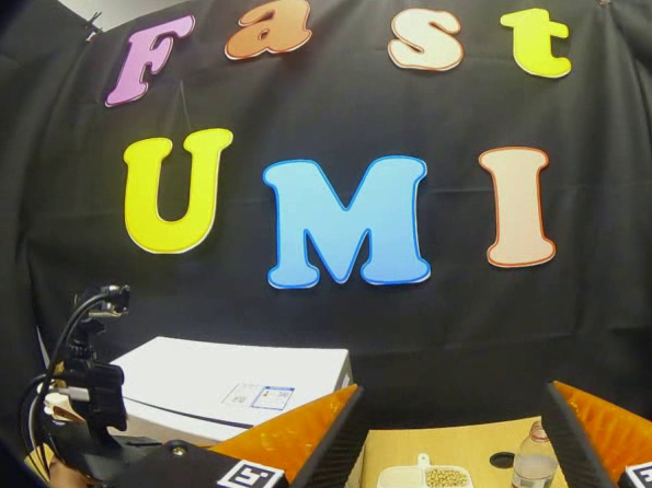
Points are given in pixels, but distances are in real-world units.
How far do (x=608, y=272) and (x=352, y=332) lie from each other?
0.615 meters

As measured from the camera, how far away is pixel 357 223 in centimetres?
72.7

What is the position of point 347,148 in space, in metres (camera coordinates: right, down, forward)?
(0.038, -0.231, 0.731)

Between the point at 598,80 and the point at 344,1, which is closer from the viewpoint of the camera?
the point at 598,80

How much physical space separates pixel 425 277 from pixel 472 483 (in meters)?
0.473

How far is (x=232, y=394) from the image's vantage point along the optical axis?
1.394 ft

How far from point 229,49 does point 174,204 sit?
1.516 ft

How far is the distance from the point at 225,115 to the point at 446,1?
667 mm

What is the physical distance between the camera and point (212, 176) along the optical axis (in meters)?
0.772

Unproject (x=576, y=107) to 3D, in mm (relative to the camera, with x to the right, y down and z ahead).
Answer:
(579, -397, 632)

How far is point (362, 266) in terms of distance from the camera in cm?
72.8

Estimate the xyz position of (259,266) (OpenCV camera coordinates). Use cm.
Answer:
(-15.0, 5.4, 76.3)

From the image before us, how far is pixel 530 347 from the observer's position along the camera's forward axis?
66.0 cm

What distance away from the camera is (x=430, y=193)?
703 mm

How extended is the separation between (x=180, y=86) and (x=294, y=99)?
1.135 ft

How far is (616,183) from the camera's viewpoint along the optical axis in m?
0.591

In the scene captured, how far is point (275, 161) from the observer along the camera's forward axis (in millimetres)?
755

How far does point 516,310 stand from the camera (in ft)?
2.190

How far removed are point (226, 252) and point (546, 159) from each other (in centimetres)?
76.3

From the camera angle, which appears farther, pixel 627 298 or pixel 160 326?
pixel 160 326
